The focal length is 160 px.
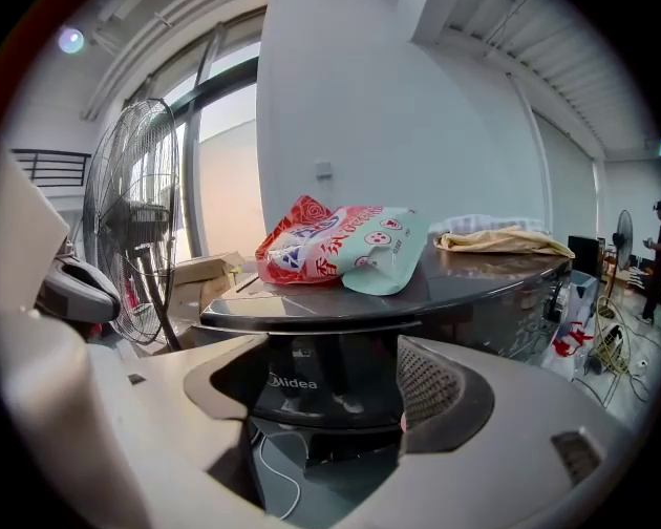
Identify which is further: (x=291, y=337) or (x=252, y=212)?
(x=252, y=212)

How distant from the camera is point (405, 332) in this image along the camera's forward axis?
0.322ft

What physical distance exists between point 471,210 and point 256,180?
5.216ft

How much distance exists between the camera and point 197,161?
1135mm

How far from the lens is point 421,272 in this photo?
0.14 meters

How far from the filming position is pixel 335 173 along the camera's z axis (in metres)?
0.80

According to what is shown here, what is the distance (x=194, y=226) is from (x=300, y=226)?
156.7 cm

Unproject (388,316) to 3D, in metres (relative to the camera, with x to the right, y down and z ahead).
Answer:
(0.043, 0.039, 0.112)

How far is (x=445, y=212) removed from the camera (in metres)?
0.80

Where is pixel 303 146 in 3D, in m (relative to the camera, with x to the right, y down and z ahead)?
(-0.151, -0.667, 0.768)

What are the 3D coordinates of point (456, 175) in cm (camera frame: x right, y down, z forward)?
(76.8, -53.6, 73.6)

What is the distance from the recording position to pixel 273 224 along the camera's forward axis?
881mm

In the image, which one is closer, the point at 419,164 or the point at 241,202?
the point at 419,164

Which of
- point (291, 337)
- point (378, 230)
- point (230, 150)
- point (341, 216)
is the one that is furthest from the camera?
point (230, 150)

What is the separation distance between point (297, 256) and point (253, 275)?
111mm

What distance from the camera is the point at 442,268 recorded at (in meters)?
0.14

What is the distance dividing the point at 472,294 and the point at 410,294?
0.06 m

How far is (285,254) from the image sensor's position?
0.20m

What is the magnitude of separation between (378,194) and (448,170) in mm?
483

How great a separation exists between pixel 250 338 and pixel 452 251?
316mm

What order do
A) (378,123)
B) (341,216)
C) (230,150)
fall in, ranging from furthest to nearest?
1. (230,150)
2. (378,123)
3. (341,216)

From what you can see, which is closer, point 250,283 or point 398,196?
point 250,283

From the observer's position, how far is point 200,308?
0.81 metres
